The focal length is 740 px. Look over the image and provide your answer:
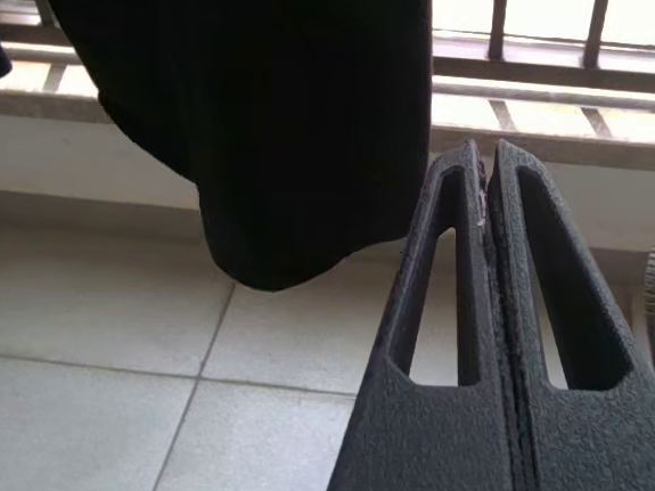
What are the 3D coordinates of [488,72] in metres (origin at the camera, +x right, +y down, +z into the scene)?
(0.214, -0.232, 0.960)

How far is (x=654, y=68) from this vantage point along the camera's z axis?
2.984 ft

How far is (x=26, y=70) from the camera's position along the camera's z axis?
1.084 metres

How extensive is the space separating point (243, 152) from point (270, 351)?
2.256ft

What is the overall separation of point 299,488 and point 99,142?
21.69 inches

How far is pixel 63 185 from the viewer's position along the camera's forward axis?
3.842ft

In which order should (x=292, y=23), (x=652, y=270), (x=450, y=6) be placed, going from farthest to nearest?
(x=450, y=6)
(x=652, y=270)
(x=292, y=23)

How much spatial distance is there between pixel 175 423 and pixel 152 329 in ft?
0.517

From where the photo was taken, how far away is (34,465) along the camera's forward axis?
0.963 meters

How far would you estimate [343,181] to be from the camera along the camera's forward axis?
403 millimetres

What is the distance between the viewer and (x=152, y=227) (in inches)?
47.08

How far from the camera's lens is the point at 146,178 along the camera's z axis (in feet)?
3.687

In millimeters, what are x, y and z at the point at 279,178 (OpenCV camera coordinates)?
(-25, -36, 398)

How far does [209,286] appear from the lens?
113.9 centimetres

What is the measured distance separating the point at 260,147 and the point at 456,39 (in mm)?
674

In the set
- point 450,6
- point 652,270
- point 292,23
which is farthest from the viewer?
point 450,6

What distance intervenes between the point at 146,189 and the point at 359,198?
0.784 meters

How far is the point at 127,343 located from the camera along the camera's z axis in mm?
1075

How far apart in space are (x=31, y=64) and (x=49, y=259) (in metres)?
0.294

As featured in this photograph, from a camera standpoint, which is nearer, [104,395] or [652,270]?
[652,270]

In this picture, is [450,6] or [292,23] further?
[450,6]

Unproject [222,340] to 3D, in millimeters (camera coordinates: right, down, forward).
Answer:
(-143, 129, 1066)
